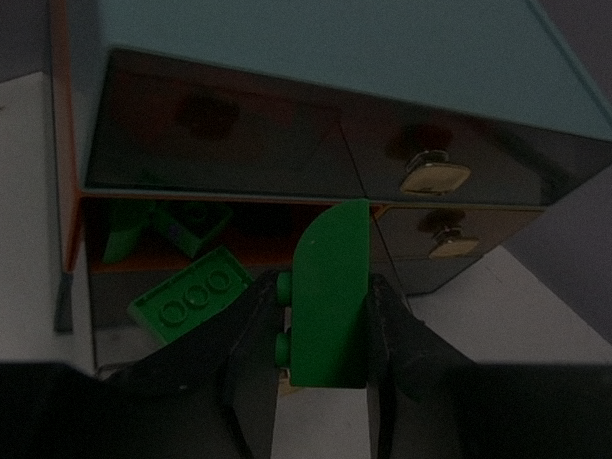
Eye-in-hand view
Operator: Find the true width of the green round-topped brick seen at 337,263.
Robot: 1.9cm
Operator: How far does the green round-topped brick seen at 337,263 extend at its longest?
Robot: 4.4cm
